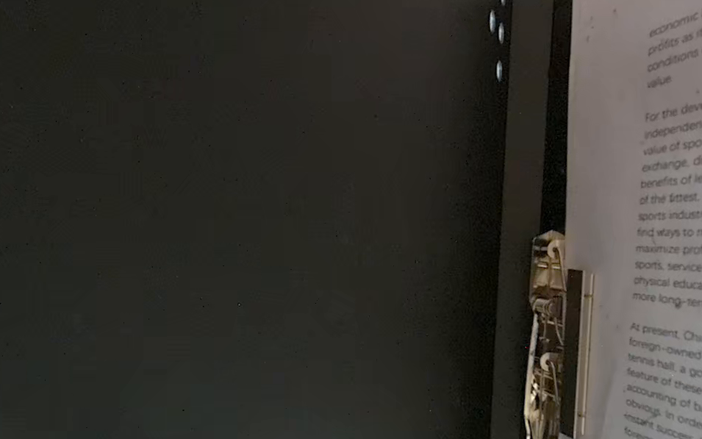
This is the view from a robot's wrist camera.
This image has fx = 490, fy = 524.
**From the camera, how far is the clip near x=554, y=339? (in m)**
0.221 m

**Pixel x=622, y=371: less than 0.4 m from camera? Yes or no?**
yes

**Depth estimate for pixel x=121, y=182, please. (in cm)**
6.5 cm

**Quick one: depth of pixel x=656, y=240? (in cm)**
18.7 cm

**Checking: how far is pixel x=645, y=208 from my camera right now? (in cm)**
19.2 cm

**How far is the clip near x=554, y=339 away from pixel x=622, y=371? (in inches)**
1.3 in

